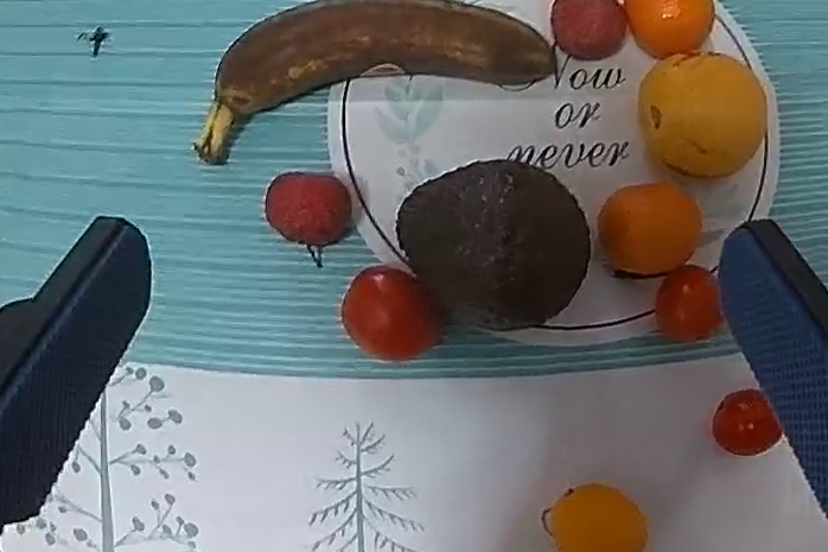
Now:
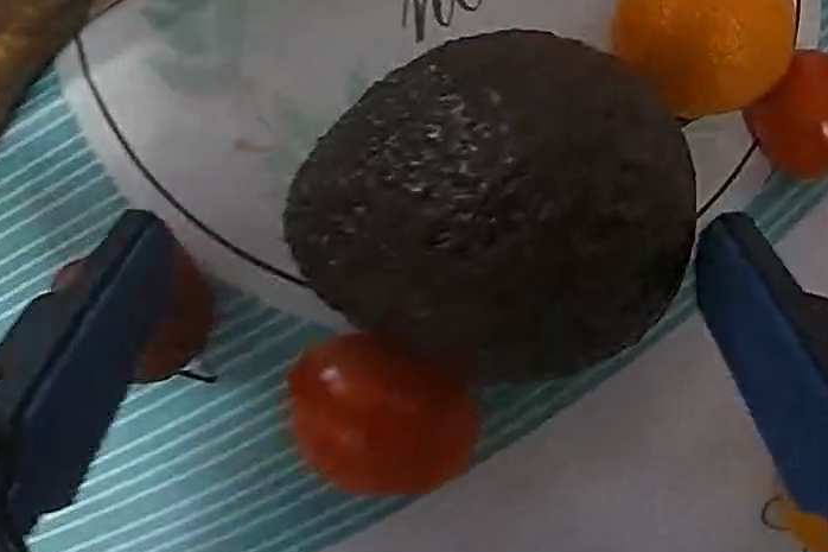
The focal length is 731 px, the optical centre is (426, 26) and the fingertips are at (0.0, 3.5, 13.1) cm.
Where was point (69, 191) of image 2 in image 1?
[303, 147]
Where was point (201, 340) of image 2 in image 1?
[325, 246]
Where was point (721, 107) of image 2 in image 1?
[630, 269]
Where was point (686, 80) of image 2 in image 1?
[614, 243]
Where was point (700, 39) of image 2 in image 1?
[626, 224]
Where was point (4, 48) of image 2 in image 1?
[316, 65]
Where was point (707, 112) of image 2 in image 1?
[623, 266]
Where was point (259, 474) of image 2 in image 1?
[316, 321]
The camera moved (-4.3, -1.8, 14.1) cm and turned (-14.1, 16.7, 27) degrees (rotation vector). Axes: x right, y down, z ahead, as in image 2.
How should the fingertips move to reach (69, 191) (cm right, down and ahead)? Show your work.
Match in image 1: (303, 147)
Lens distortion: too large to triangulate
Depth ≈ 14.9 cm
Right of the camera ≈ -8.1 cm
Down from the camera ≈ 3.8 cm
Offset = (right, down, depth) - fingertips = (-8.1, 3.8, 14.9) - (0.0, 3.5, 13.1) = (-8.1, 0.3, 1.8) cm
Would the fingertips close on that exact spot? no
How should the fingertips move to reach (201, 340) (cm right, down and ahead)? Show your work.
Match in image 1: (325, 246)
Lens distortion: too large to triangulate
Depth ≈ 13.1 cm
Right of the camera ≈ -4.5 cm
Down from the camera ≈ 6.2 cm
Offset = (right, down, depth) - fingertips = (-4.5, 6.2, 13.1) - (0.0, 3.5, 13.1) = (-4.5, 2.7, 0.0) cm
Would the fingertips close on that exact spot? no
